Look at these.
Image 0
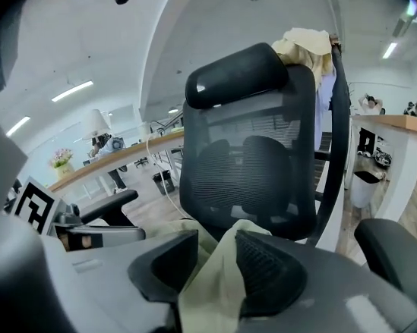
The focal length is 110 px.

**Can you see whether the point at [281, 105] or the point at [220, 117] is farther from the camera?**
When the point at [281, 105] and the point at [220, 117] are compared by camera distance, the farther is the point at [220, 117].

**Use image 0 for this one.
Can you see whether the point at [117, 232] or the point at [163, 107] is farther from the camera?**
When the point at [117, 232] and the point at [163, 107] are compared by camera distance, the farther is the point at [163, 107].

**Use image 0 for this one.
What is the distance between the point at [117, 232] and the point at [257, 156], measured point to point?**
Going straight from the point at [117, 232] to the point at [257, 156] covers 339 mm.

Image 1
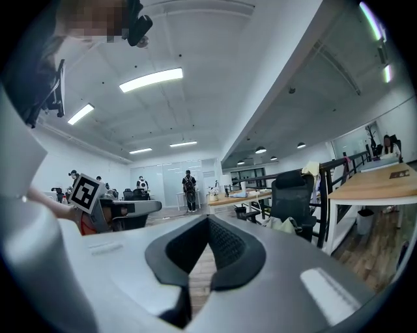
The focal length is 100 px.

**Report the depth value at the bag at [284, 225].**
The camera sees the bag at [284, 225] at a depth of 631 mm.

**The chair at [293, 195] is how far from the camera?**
The camera is separated from the chair at [293, 195] by 831 mm.

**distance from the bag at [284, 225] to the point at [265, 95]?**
The direct distance between the bag at [284, 225] and the point at [265, 95] works out to 1658 mm.

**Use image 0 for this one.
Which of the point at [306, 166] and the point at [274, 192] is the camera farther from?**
Measured from the camera, the farther of the point at [306, 166] and the point at [274, 192] is the point at [274, 192].

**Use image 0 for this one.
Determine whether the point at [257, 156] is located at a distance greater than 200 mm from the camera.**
Yep.

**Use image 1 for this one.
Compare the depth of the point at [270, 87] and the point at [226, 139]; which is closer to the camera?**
Weighing the point at [270, 87] against the point at [226, 139] for camera distance, the nearer is the point at [270, 87].

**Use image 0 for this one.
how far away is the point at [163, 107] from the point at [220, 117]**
distance from the point at [220, 117] to the point at [163, 107] is roughly 5792 mm

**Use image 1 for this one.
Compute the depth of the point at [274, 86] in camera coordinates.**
From the lens, the point at [274, 86] is about 952 mm away.

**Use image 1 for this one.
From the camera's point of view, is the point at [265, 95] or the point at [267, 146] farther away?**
Given the point at [267, 146] and the point at [265, 95], the farther one from the lens is the point at [267, 146].

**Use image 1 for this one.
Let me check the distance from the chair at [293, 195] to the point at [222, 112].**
The actual distance between the chair at [293, 195] and the point at [222, 112] is close to 3667 mm.

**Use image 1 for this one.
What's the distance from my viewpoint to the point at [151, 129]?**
The point at [151, 129] lies at roughly 3991 mm from the camera.

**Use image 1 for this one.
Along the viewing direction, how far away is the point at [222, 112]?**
The z-distance from the camera to the point at [222, 112] is 3547 mm.

